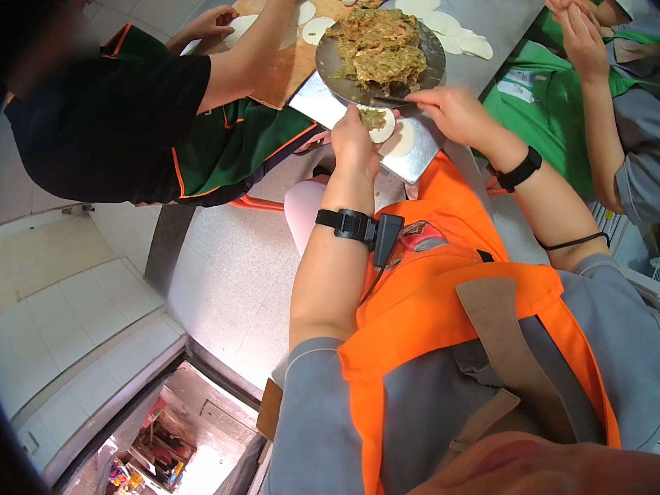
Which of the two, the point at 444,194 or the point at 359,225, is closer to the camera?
the point at 359,225

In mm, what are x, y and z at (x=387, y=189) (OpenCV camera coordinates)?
(234, -244, 1019)

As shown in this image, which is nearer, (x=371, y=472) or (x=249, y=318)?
(x=371, y=472)

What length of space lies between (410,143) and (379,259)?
22.9 cm

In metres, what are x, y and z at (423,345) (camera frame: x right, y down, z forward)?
(0.082, 0.087, 0.202)

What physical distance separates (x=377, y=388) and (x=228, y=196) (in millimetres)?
556

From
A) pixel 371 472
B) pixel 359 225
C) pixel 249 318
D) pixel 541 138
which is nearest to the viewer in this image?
pixel 371 472

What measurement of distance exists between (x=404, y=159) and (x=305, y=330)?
0.324 m

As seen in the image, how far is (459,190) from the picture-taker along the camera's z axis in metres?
0.475

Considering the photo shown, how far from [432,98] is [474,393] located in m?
0.364

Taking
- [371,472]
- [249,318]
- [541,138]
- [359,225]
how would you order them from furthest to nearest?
[249,318], [541,138], [359,225], [371,472]

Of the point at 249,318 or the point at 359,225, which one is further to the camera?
the point at 249,318

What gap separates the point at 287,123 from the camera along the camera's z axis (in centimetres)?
48.7

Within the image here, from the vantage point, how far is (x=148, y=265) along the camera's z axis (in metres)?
1.365

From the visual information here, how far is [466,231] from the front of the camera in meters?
0.453

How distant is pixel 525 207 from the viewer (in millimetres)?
269

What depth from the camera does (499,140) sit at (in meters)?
0.250

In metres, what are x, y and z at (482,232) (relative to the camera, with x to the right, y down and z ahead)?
(0.311, -0.034, 0.455)

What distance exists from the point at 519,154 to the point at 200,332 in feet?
5.473

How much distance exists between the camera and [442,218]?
1.608ft

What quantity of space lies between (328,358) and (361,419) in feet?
0.289

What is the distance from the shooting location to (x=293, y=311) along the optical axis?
1.064 feet

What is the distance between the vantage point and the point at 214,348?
136.5cm
